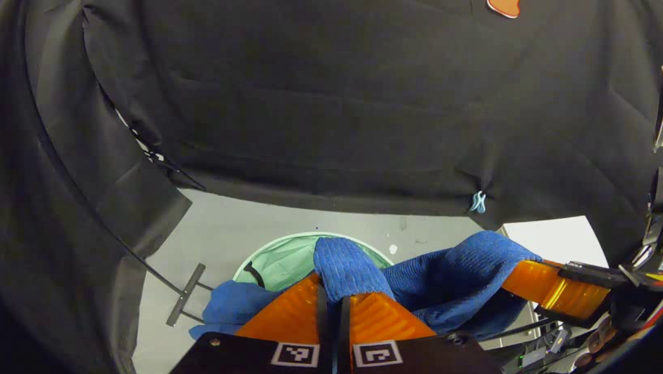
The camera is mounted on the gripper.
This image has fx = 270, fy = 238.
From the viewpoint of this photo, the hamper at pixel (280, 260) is 446 mm away.
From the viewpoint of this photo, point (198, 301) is 690 mm away.
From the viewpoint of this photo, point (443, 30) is 517 mm away.
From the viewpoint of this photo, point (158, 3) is 423 mm away.
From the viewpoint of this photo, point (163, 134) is 827 mm away.
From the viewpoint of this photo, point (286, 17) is 517 mm away.
